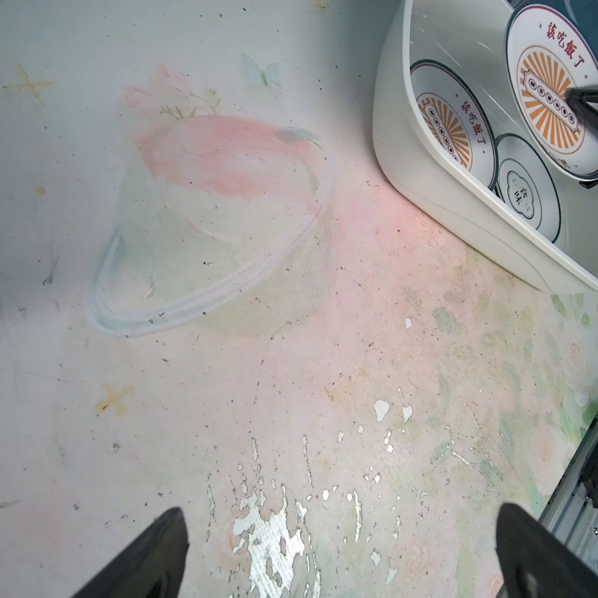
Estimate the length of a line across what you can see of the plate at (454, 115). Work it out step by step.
Physical span ≈ 17.1 cm
Opposite edges: (417, 62), (495, 175)
Span in the image = √((495 − 417)² + (175 − 62)²) = 137 px
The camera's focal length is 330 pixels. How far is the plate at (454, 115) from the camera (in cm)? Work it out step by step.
Depth = focal length × physical span / span in the image = 330 × 17.1 / 137 = 41.2 cm
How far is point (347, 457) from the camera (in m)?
0.314
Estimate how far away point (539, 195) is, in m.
0.570
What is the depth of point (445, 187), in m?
0.358
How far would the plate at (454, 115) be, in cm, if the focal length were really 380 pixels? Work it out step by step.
Depth = focal length × physical span / span in the image = 380 × 17.1 / 137 = 47.4 cm
